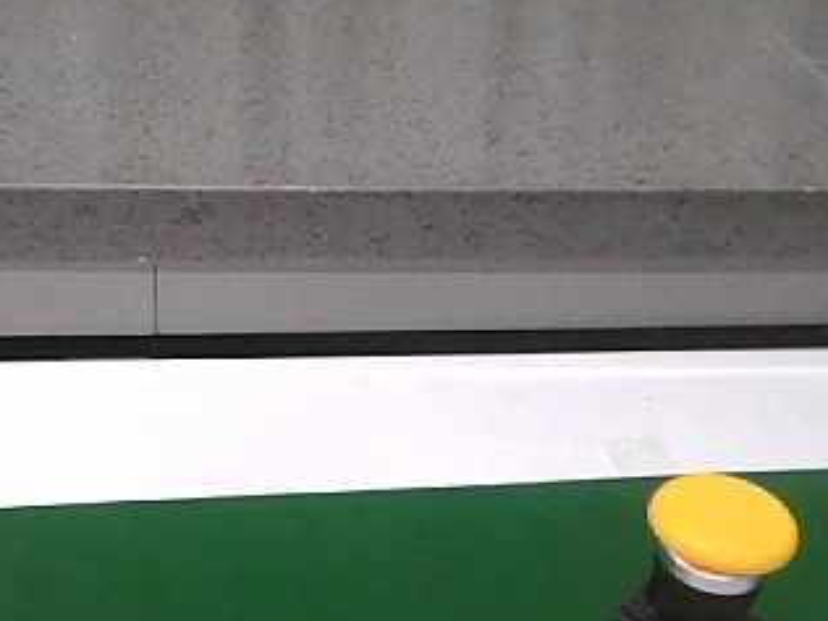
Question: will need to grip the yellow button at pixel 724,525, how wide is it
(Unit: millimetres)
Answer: 37 mm

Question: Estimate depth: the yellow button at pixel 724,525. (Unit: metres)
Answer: 0.345 m

